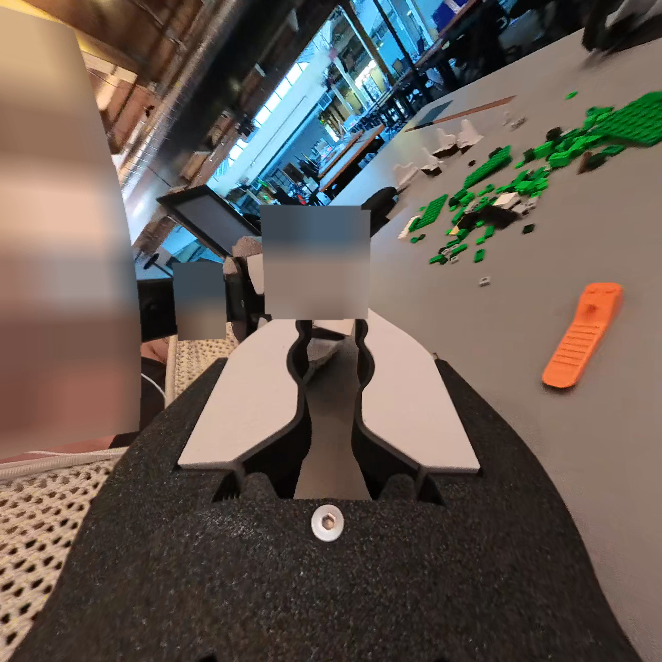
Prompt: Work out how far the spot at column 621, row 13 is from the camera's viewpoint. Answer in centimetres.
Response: Approximately 33.8cm.

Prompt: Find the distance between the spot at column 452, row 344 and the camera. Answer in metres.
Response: Approximately 0.237m.

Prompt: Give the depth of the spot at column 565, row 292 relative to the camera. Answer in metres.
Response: Approximately 0.193m.

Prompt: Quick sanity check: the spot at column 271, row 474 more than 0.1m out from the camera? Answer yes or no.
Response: No.

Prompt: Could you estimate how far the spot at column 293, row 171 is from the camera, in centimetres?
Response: Approximately 430.4cm.

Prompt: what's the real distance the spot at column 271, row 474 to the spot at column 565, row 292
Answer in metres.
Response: Approximately 0.225m.

